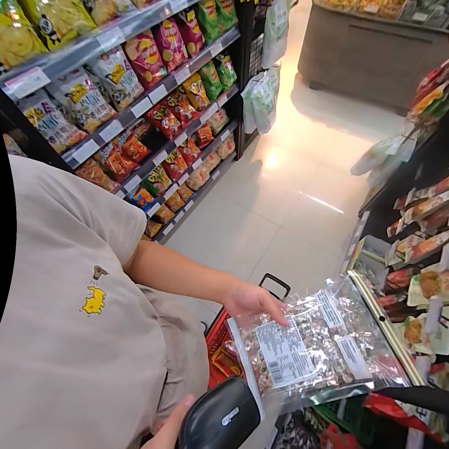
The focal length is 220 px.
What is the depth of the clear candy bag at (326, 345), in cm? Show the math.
Edges: (246, 381), (392, 326)
Real size ≈ 24.6 cm
Size in the image = √((392 - 246)² + (381 - 326)²) = 156 px
Distance from the camera = focal length · real size / size in the image = 220 · 24.6 / 156 = 34.7 cm
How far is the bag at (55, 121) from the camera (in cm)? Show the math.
Edges: (29, 96), (74, 145)
Real size ≈ 23.6 cm
Size in the image = √((74 - 29)² + (145 - 96)²) = 67 px
Distance from the camera = focal length · real size / size in the image = 220 · 23.6 / 67 = 77.5 cm
